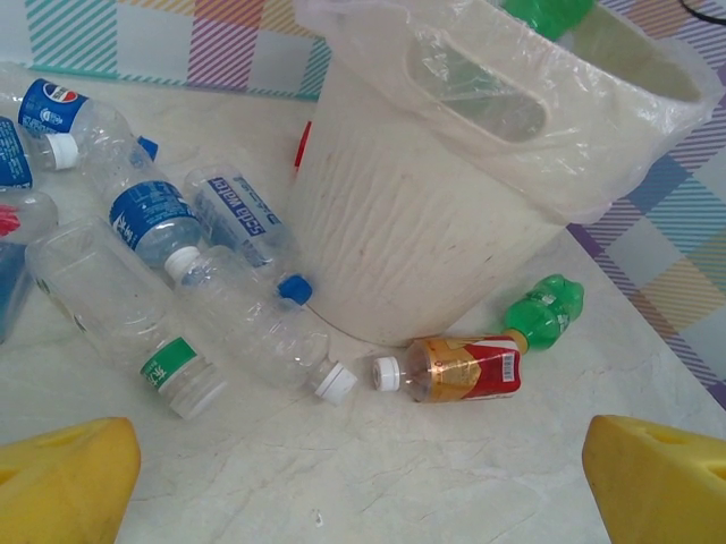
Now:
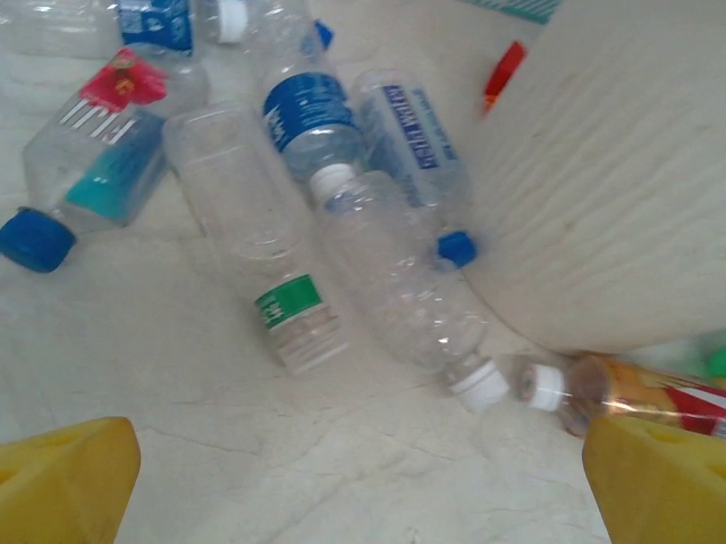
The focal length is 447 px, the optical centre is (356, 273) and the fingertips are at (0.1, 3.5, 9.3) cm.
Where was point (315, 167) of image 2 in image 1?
[166, 254]
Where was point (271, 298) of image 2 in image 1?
[154, 364]
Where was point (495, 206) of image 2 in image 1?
[314, 250]
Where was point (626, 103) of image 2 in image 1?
[363, 168]
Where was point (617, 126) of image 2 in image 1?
[363, 182]
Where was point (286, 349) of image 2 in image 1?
[175, 401]
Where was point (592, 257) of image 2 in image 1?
[383, 269]
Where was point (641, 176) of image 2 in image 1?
[387, 210]
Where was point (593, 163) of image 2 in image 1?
[359, 208]
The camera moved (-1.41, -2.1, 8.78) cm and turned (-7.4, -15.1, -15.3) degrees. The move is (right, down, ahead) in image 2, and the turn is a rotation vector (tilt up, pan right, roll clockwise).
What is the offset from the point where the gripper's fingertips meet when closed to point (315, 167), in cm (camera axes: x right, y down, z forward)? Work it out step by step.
Same point in image 1: (166, 254)
Lens distortion: small
With the camera's turn undone = (166, 254) rotated by (7.4, 15.1, 15.3) degrees = (309, 167)
Parallax in x = 309 - 315 = -6 px, too small to triangulate
Depth ~ 30.3 cm
Right of the camera = (x - centre x) * depth / focal length = (315 - 356) * 30.3 / 447 = -2.8 cm
Down from the camera = (y - centre y) * depth / focal length = (167 - 273) * 30.3 / 447 = -7.2 cm
From the fingertips = (right, down, depth) - fingertips = (-2.8, -7.2, 30.3) - (0.1, 3.5, 9.3) = (-2.9, -10.7, 21.0) cm
If I closed now, would that point be between the fingertips? no
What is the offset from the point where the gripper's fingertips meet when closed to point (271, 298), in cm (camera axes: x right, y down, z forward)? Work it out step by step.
Same point in image 1: (154, 364)
Lens distortion: small
With the camera's turn undone = (154, 364) rotated by (7.4, 15.1, 15.3) degrees = (276, 264)
Parallax in y = 264 - 298 = -34 px
Pixels from centre = 264 - 273 = -9 px
Depth = (focal length * move down - pixels from centre * move ahead) / parallax = (447 * (-2.1) - (-9) * 8.78) / (-34) = (-938.7 - (-79.02)) / (-34) = -859.68 / (-34) = 25.3 cm
Right of the camera = (x - centre x) * depth / focal length = (271 - 356) * 25.3 / 447 = -4.8 cm
Down from the camera = (y - centre y) * depth / focal length = (298 - 273) * 25.3 / 447 = 1.4 cm
From the fingertips = (right, down, depth) - fingertips = (-4.8, 1.4, 25.3) - (0.1, 3.5, 9.3) = (-4.9, -2.1, 16.0) cm
If I closed now, would that point be between the fingertips? no
